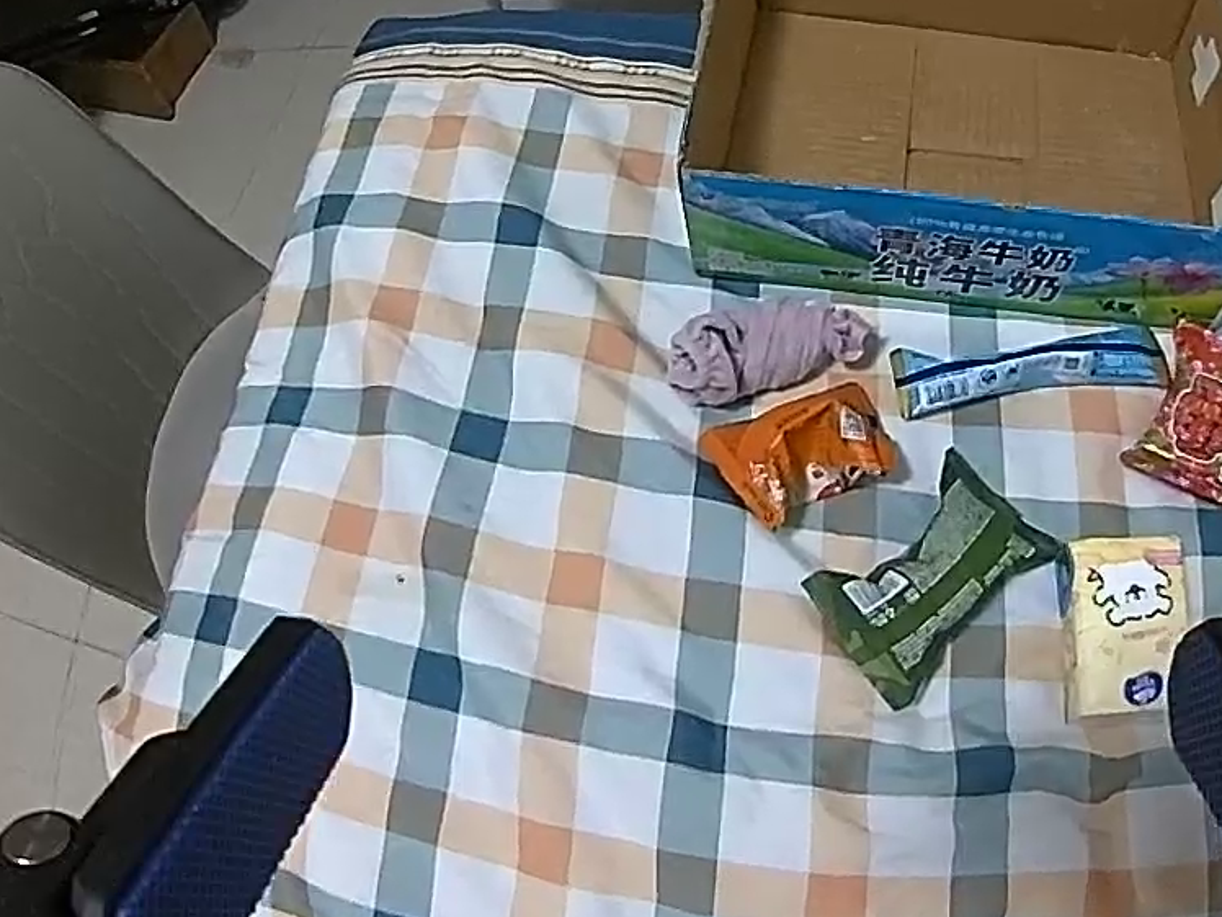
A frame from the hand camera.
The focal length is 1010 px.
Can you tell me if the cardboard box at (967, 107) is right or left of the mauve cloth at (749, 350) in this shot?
right
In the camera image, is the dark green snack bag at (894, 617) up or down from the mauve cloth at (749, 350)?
down
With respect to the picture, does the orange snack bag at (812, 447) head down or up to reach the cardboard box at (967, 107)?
up
